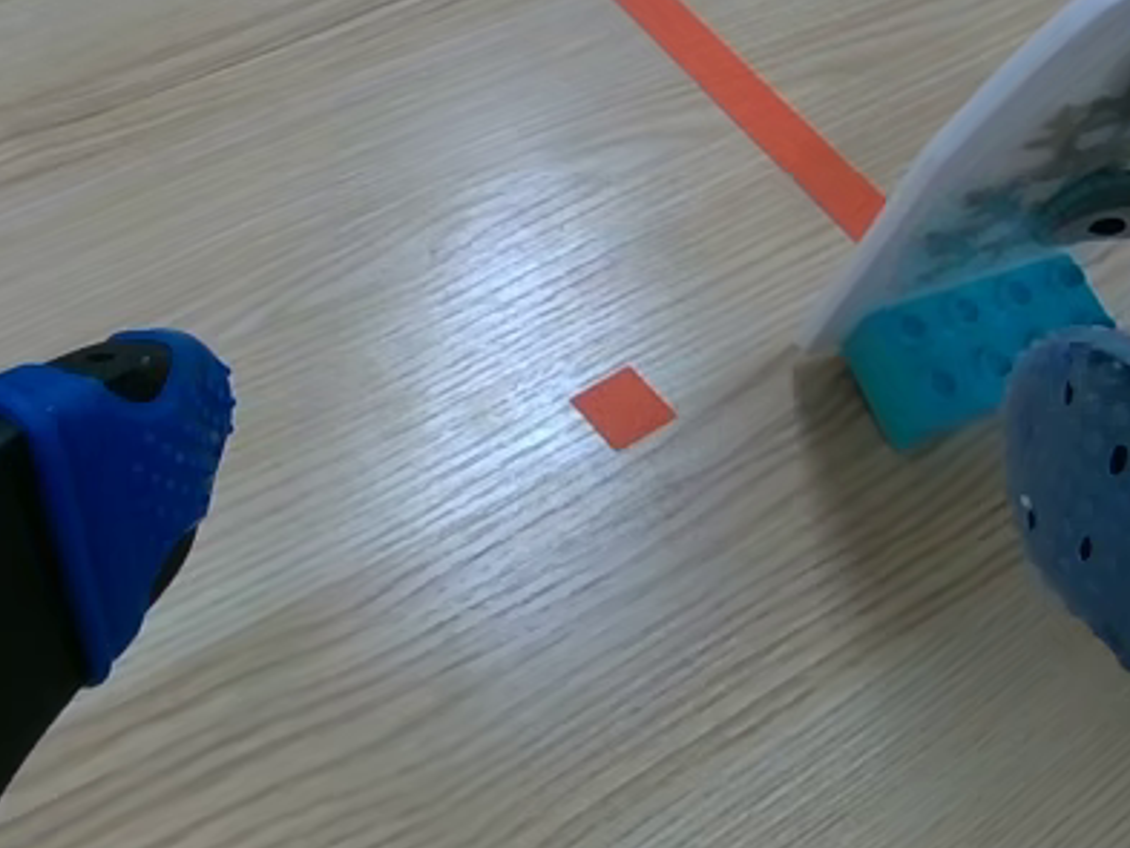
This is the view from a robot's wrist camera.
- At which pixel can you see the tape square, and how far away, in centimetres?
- x=619, y=406, 28.3 cm
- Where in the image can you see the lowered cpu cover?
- I don't see the lowered cpu cover anywhere in the frame.
